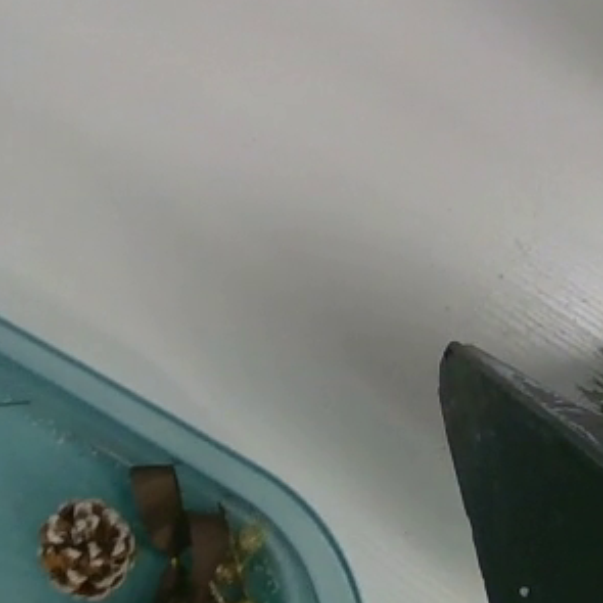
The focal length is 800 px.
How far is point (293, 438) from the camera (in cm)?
39.6
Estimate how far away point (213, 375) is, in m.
0.411
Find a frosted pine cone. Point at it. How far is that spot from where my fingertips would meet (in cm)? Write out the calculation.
Where the fingertips would meet: at (205, 363), depth: about 14.9 cm
Frosted pine cone: at (88, 542), depth: about 36.3 cm
Ahead = object depth - fingertip depth = 36.3 - 14.9 = 21.4 cm
Right of the fingertips: about -5.6 cm
Down from the fingertips: about 10.8 cm
Distance = sqrt(ahead^2 + right^2 + down^2) = sqrt(21.4^2 + (-5.6)^2 + 10.8^2) = 24.6 cm
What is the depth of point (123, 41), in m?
0.470
